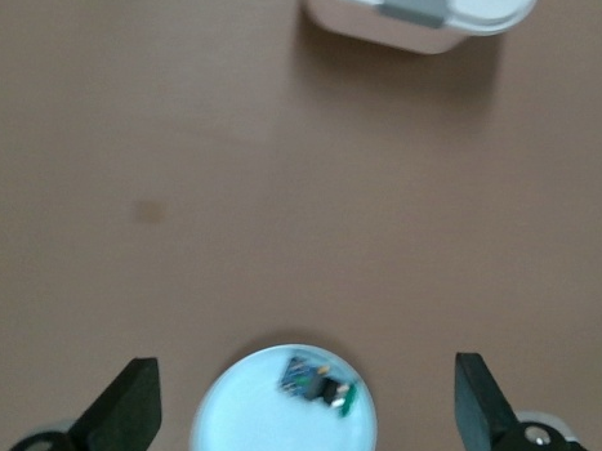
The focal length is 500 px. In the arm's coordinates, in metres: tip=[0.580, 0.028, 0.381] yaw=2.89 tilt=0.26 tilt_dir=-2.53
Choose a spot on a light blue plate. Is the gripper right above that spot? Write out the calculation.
Light blue plate: pixel (253, 433)
Going straight down, the gripper lands at: (273, 271)
Offset right in the image: about -0.021 m
Offset up in the image: about -0.167 m
Image right, in the arm's axes = (cos(yaw), sin(yaw)) = (cos(2.89), sin(2.89)) = (-0.969, 0.249)
Image up, in the arm's axes = (-sin(yaw), cos(yaw)) = (-0.249, -0.969)
Move = offset right * image right + offset up * image up = -0.021 * (-0.969, 0.249) + (-0.167) * (-0.249, -0.969) = (0.062, 0.157) m
Goal = tip + move = (0.580, 0.028) + (0.062, 0.157) = (0.642, 0.185) m
Length of the move = sqrt(0.062^2 + 0.157^2) = 0.169 m
Lined up (within 0.02 m)? 0.169 >= 0.02, so no
